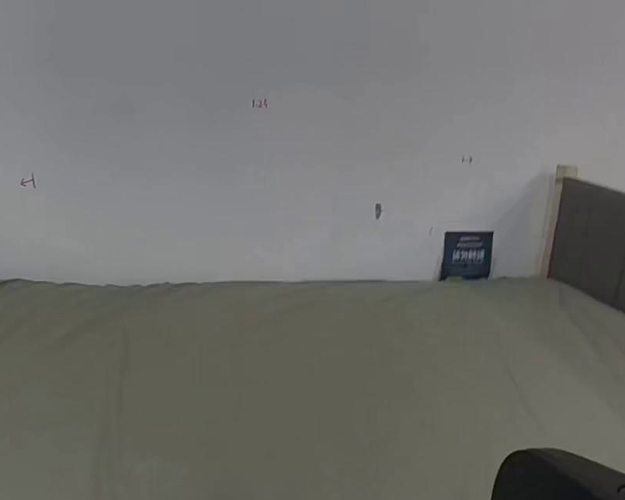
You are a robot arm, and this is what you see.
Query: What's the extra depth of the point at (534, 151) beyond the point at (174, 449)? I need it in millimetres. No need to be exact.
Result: 745 mm
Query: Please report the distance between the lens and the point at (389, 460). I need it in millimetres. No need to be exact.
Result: 556 mm
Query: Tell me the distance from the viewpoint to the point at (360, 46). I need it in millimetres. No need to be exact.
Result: 1099 mm
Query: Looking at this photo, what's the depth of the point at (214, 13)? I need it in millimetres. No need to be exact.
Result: 1005 mm
